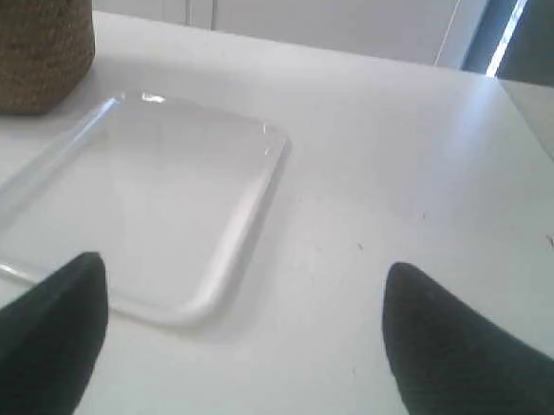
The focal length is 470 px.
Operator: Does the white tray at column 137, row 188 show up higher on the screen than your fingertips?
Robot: yes
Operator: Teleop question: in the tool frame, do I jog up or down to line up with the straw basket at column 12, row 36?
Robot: up
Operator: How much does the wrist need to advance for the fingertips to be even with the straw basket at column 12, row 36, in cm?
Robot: 32.6cm
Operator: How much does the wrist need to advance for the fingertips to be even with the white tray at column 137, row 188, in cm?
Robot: 26.3cm
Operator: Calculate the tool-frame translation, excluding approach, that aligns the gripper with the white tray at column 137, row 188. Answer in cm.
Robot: left by 9.0cm and down by 8.2cm
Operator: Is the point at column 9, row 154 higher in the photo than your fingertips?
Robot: yes
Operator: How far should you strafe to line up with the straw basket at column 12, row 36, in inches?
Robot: left by 7.9in
